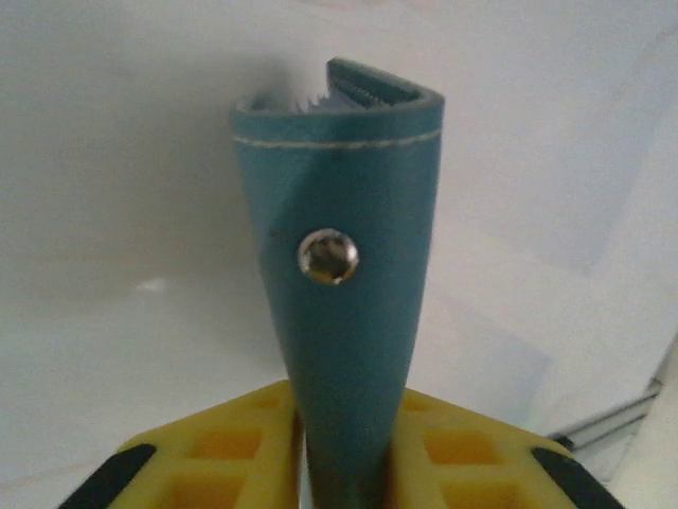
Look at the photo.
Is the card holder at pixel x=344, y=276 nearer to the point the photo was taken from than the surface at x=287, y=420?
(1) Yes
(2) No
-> 1
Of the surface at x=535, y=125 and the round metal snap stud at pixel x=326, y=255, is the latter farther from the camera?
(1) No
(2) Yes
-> 1
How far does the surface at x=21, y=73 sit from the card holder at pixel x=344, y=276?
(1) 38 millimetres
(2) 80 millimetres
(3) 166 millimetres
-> 2
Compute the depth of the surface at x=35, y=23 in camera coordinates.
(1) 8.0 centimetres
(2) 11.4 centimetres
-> 1
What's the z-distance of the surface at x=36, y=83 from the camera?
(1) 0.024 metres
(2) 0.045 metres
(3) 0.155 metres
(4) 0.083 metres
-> 4
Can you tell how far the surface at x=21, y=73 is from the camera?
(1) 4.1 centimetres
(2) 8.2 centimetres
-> 2
